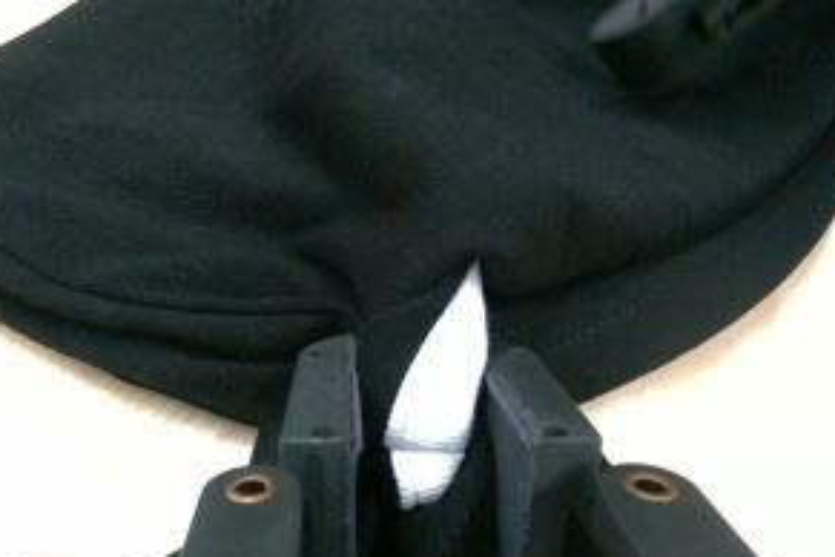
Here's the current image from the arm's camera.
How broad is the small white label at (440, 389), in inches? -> Around 0.5 inches.
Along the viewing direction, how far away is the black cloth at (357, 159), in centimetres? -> Around 15.5 centimetres.
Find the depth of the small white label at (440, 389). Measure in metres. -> Around 0.104 metres.
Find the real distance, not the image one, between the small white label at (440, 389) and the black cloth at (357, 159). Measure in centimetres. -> Around 7.5 centimetres.
